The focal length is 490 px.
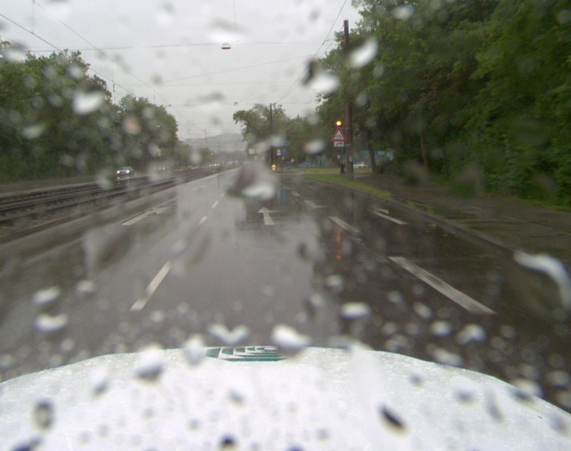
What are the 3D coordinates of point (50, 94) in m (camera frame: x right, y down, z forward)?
(-28.49, -15.64, 55.57)

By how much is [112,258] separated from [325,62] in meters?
50.9

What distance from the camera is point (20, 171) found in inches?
2064

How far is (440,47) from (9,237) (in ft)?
85.0

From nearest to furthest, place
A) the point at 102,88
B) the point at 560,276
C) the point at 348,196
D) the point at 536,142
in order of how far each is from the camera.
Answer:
1. the point at 560,276
2. the point at 536,142
3. the point at 348,196
4. the point at 102,88

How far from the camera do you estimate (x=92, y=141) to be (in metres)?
72.4

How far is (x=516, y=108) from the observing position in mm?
20157

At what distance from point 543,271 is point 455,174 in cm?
2375

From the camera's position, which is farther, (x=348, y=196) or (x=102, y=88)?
(x=102, y=88)

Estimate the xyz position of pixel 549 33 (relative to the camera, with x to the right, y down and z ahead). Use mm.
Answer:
(7262, -5335, 13963)

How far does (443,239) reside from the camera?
10.4 m

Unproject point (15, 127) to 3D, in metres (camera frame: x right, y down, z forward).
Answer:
(-28.48, -10.16, 48.40)

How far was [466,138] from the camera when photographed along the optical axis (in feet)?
78.7

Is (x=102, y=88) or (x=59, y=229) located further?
(x=102, y=88)

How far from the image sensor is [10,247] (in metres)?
8.98

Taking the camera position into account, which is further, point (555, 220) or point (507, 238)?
point (555, 220)

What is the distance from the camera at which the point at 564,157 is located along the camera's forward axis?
1356 cm

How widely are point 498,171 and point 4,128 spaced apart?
1939 inches

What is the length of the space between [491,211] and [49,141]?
195 ft

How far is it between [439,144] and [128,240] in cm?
2386

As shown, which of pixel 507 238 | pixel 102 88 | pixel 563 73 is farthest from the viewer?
pixel 102 88

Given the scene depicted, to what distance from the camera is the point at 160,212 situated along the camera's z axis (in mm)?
15673

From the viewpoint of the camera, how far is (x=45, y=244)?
9.36 meters
